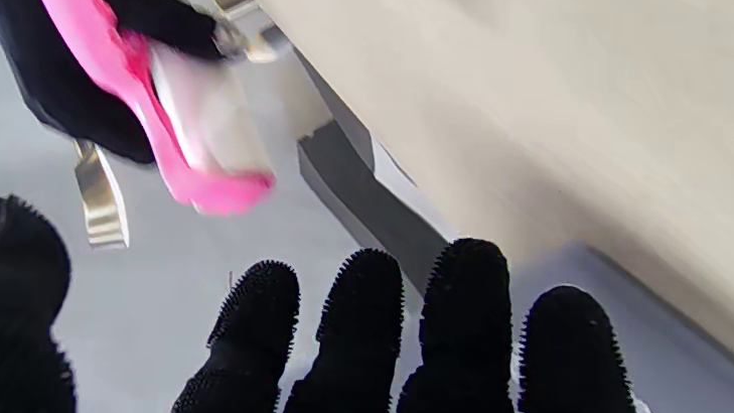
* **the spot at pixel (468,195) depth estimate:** 18.6 inches
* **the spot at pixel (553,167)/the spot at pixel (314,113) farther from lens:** the spot at pixel (314,113)
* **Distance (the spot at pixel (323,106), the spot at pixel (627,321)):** 24.4 inches
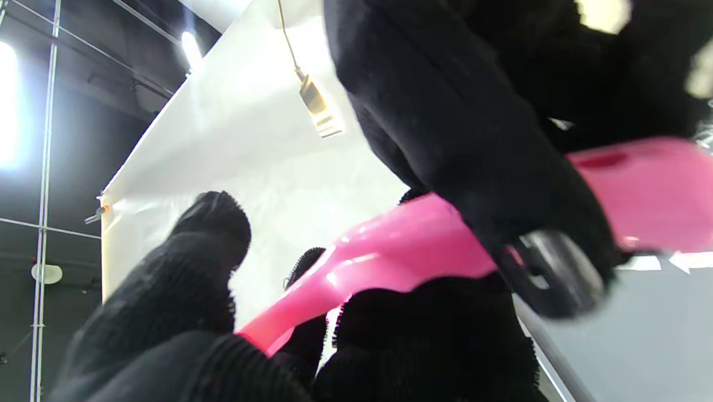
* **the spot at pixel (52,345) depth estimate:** 81.6 inches
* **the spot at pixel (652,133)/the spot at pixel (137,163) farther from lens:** the spot at pixel (137,163)
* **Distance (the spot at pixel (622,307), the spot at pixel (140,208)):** 45.7 inches
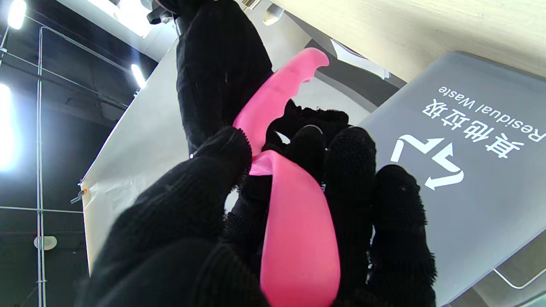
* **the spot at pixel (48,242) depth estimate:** 88.7 inches
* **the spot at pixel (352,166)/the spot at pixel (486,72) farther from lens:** the spot at pixel (486,72)
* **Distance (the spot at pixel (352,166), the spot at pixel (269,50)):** 31.5 inches
